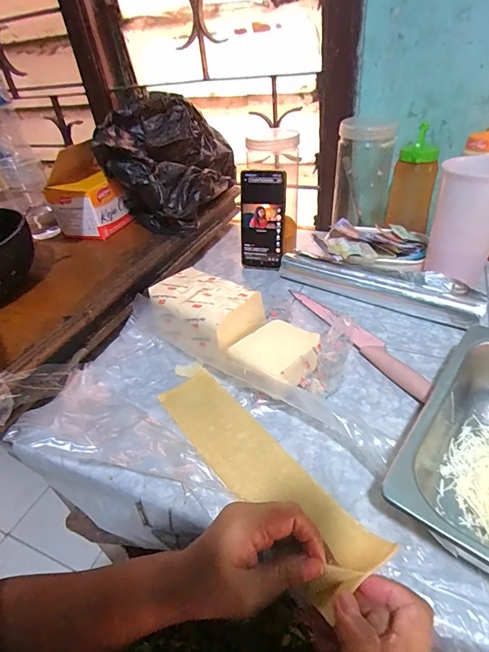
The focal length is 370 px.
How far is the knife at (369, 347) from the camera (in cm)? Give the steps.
Edges: (293, 292), (423, 403)
Physical size parallel to the image plane ~ 23.5 cm
Size in the image = sqrt((423 - 293)**2 + (403 - 292)**2) = 171 px
Distance = focal length * physical size / size in the image = 370 * 23.5 / 171 = 50.8 cm
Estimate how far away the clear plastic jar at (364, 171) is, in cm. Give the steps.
Edges: (369, 119), (357, 226)
Physical size parallel to the image plane ~ 19.0 cm
Size in the image = sqrt((369 - 357)**2 + (226 - 119)**2) = 108 px
Distance = focal length * physical size / size in the image = 370 * 19.0 / 108 = 65.1 cm
